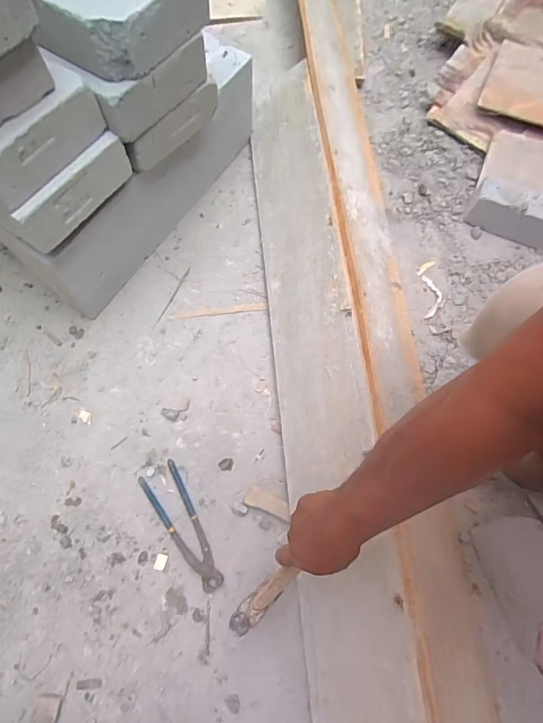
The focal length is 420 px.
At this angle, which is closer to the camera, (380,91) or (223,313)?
(223,313)

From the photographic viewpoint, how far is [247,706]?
61.3 centimetres

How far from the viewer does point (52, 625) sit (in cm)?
64.6

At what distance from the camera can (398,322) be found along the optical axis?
0.80 meters

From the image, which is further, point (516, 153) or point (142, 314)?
point (516, 153)

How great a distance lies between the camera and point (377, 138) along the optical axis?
3.303 ft

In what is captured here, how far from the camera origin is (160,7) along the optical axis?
1.779 feet

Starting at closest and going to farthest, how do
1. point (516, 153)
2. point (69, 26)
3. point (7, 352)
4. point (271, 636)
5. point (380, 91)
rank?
point (69, 26), point (271, 636), point (7, 352), point (516, 153), point (380, 91)

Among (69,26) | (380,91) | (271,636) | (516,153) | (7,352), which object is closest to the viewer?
(69,26)

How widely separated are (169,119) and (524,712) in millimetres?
1080

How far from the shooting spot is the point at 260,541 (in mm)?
697

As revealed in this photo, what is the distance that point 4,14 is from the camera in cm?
44.2

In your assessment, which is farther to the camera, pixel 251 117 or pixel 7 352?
pixel 251 117

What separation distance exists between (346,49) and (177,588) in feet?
4.14

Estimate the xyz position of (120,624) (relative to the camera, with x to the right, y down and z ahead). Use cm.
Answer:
(-23.6, 41.1, 64.9)

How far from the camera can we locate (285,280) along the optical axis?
820 millimetres

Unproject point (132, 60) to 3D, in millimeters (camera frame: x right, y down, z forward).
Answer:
(-186, -402, 555)

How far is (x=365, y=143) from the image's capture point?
3.202 ft

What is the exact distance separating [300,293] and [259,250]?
0.569ft

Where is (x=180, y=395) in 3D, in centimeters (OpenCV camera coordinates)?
(-17.3, 6.5, 78.4)

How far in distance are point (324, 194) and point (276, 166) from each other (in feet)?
0.54

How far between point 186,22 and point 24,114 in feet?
0.86
